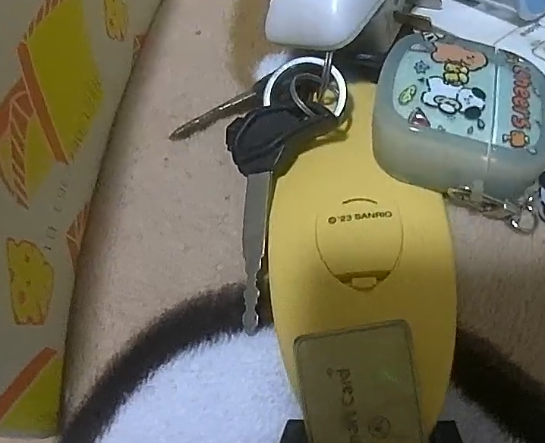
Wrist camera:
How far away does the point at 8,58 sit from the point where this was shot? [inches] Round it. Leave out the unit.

5

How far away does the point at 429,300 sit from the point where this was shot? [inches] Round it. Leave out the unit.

5

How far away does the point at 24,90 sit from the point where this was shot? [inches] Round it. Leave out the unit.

6

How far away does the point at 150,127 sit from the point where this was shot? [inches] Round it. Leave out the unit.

8

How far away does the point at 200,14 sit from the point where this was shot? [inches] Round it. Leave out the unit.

9

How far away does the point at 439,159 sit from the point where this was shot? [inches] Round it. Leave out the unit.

5

